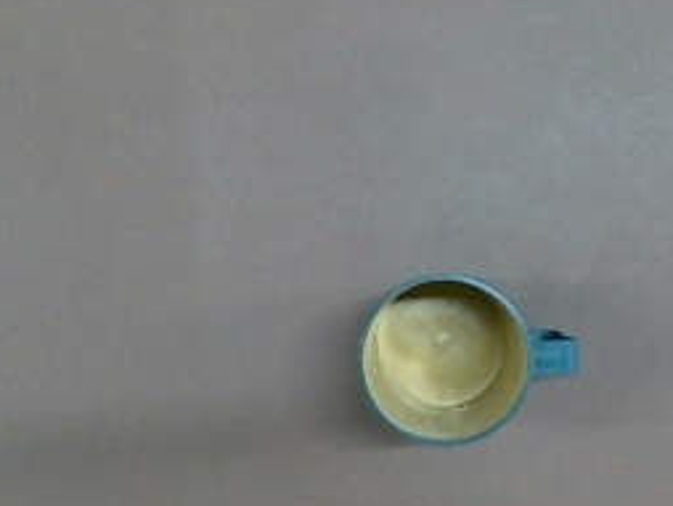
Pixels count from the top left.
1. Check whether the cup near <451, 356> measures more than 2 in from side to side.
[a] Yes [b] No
a
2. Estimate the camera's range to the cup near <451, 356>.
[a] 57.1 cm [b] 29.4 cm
a
